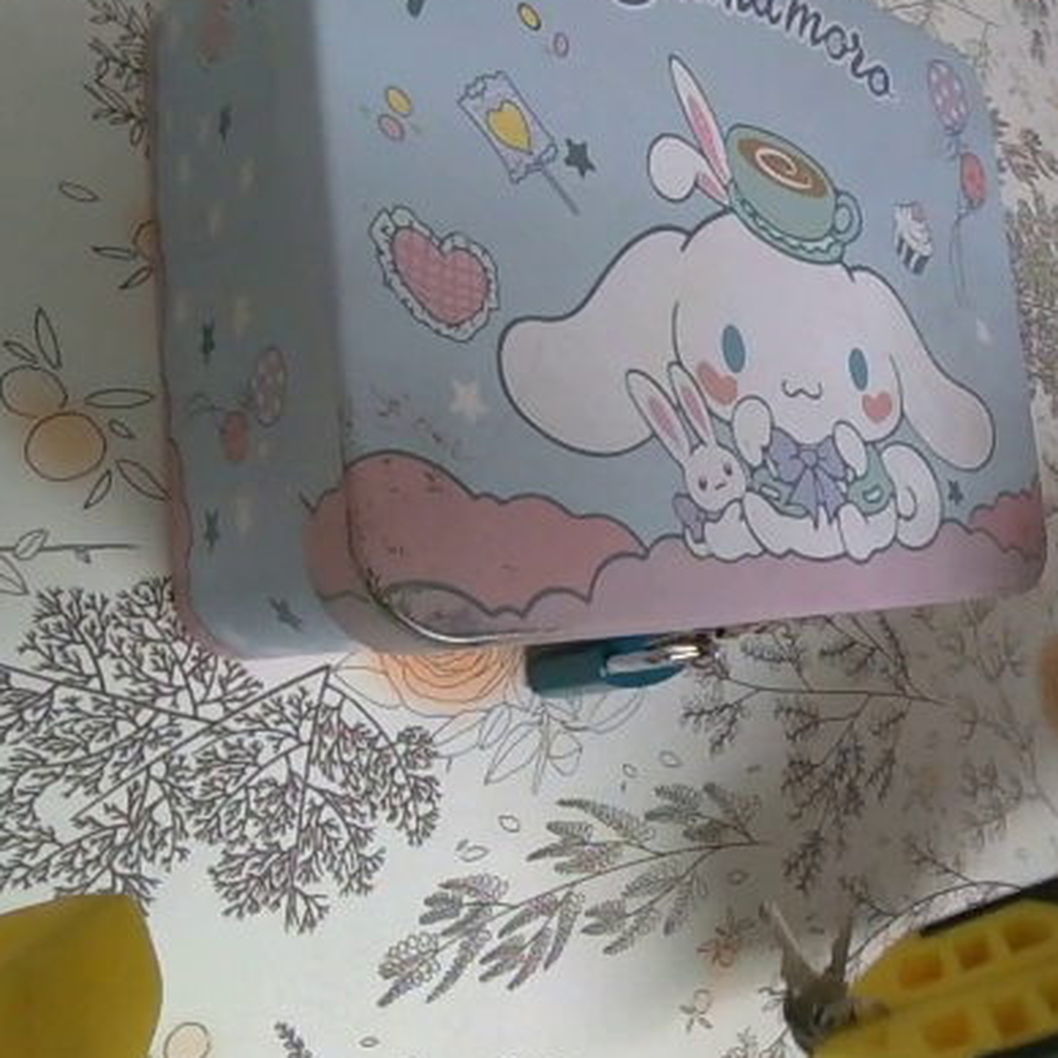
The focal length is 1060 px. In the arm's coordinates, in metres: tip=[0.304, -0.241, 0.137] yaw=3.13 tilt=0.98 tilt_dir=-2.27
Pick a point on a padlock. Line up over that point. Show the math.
Padlock: pixel (605, 667)
Spot straight below the gripper: (192, 878)
Gap right in the image ~ 0.069 m
Gap up in the image ~ 0.039 m
Image right, in the arm's axes = (cos(yaw), sin(yaw)) = (cos(3.13), sin(3.13)) = (-1.000, 0.012)
Image up, in the arm's axes = (-sin(yaw), cos(yaw)) = (-0.012, -1.000)
Move = gap right * image right + gap up * image up = 0.069 * (-1.000, 0.012) + 0.039 * (-0.012, -1.000) = (-0.069, -0.038) m
New position = tip + move = (0.304, -0.241) + (-0.069, -0.038) = (0.235, -0.279) m
Distance to move = sqrt((-0.069)**2 + (-0.038)**2) = 0.079 m
Lined up before the move (within 0.02 m)? 0.079 >= 0.02, so no
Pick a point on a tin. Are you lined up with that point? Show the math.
Tin: pixel (596, 224)
Spot straight below the gripper: (192, 878)
Gap right in the image ~ 0.025 m
Gap up in the image ~ 0.098 m
Image right, in the arm's axes = (cos(yaw), sin(yaw)) = (cos(3.13), sin(3.13)) = (-1.000, 0.012)
Image up, in the arm's axes = (-sin(yaw), cos(yaw)) = (-0.012, -1.000)
Move = gap right * image right + gap up * image up = 0.025 * (-1.000, 0.012) + 0.098 * (-0.012, -1.000) = (-0.026, -0.098) m
New position = tip + move = (0.304, -0.241) + (-0.026, -0.098) = (0.278, -0.339) m
Distance to move = sqrt((-0.026)**2 + (-0.098)**2) = 0.101 m
Lined up (within 0.02 m)? 0.101 >= 0.02, so no
